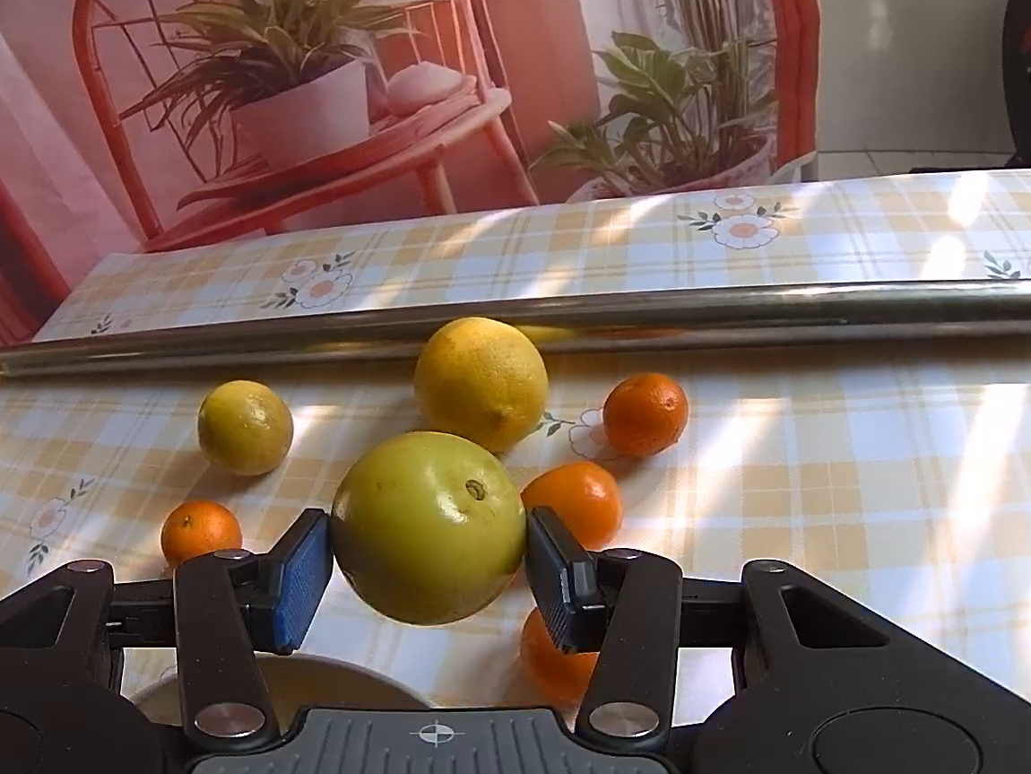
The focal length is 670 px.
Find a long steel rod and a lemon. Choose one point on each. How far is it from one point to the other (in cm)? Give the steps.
Long steel rod: at (835, 312), depth ≈ 25.5 cm
Lemon: at (481, 381), depth ≈ 26.5 cm
Difference across the image ≈ 16.0 cm
Depth difference = 26.5 − 25.5 = 1.0 cm
Distance = √(difference across the image² + depth difference²) = √(16.0² + 1.0²) = 16.0 cm
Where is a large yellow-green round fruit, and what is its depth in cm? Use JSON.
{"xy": [426, 531], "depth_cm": 12.2}
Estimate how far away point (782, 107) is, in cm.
80.0
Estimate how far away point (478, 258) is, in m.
0.413
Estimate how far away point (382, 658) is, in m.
0.237
